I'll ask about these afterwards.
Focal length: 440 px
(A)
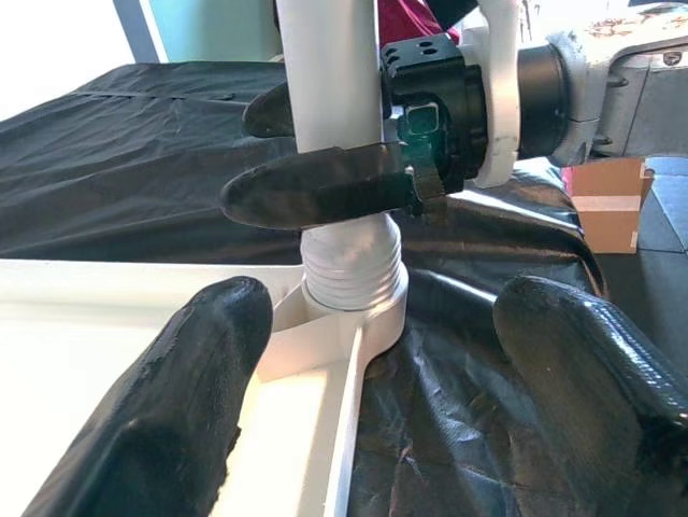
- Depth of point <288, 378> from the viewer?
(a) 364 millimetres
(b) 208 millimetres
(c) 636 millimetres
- b
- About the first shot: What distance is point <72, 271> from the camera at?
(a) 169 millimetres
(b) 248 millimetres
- b
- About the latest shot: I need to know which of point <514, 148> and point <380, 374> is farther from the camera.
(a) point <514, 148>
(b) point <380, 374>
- b
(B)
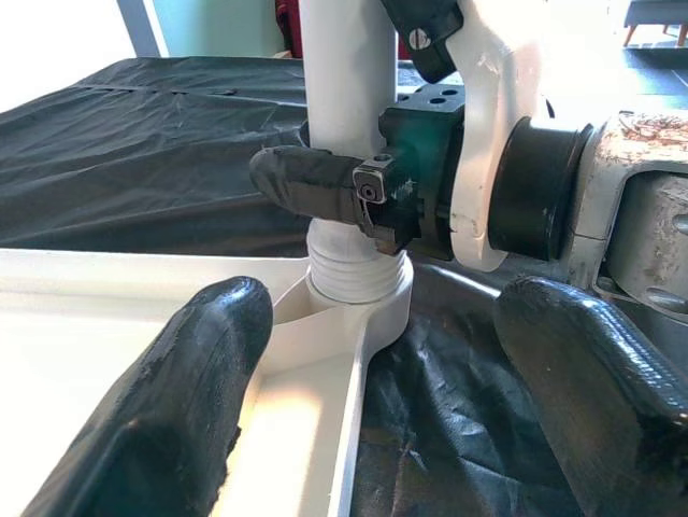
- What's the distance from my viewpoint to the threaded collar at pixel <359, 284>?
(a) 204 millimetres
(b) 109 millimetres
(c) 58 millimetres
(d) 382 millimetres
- a
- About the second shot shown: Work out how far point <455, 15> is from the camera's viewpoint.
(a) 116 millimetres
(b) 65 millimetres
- a
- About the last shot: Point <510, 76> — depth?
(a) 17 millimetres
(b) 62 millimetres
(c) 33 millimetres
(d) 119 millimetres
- d
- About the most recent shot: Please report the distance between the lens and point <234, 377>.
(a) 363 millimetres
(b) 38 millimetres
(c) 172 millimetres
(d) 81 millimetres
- d
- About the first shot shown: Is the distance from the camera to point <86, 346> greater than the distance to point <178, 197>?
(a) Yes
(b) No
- b
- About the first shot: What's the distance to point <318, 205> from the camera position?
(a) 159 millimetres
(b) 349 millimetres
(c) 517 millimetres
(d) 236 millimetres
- a
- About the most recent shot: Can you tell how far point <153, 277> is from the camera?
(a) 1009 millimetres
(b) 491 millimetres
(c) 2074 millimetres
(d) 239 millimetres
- d
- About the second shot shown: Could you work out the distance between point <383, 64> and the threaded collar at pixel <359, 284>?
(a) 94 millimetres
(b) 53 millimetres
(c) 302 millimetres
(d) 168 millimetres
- a
